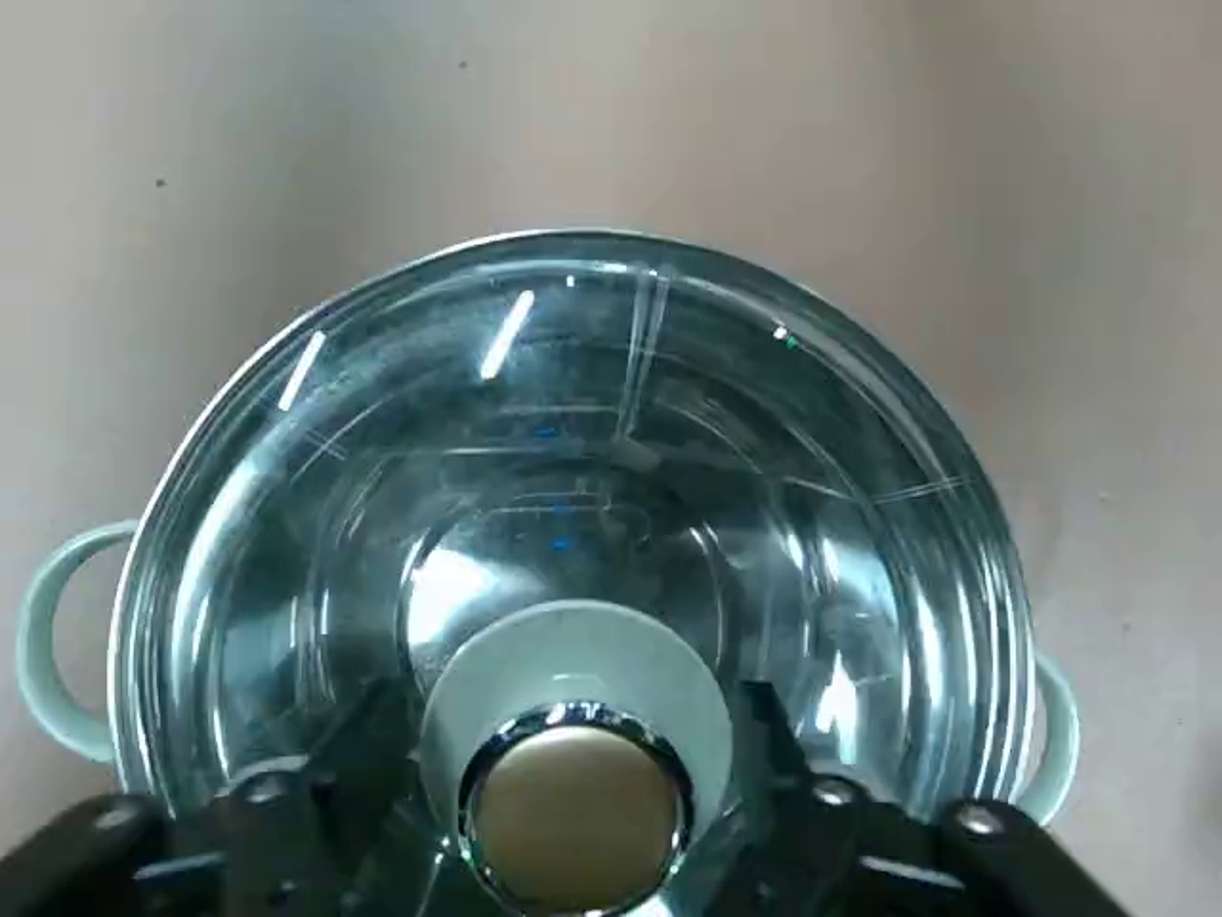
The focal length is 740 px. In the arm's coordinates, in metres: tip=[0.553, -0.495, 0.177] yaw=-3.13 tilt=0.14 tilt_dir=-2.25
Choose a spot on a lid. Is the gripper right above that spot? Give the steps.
Lid: pixel (634, 421)
Going straight down, the gripper lands at: (575, 709)
Offset right in the image ≈ 0.019 m
Offset up in the image ≈ 0.063 m
Image right, in the arm's axes = (cos(yaw), sin(yaw)) = (cos(-3.13), sin(-3.13)) = (-1.000, -0.012)
Image up, in the arm's axes = (-sin(yaw), cos(yaw)) = (0.012, -1.000)
Move = offset right × image right + offset up × image up = 0.019 × (-1.000, -0.012) + 0.063 × (0.012, -1.000) = (-0.018, -0.063) m
Goal = tip + move = (0.553, -0.495) + (-0.018, -0.063) = (0.535, -0.558) m
Length of the move = √((-0.018)² + (-0.063)²) = 0.066 m
Lined up (within 0.02 m)? 0.066 ≥ 0.02, so no
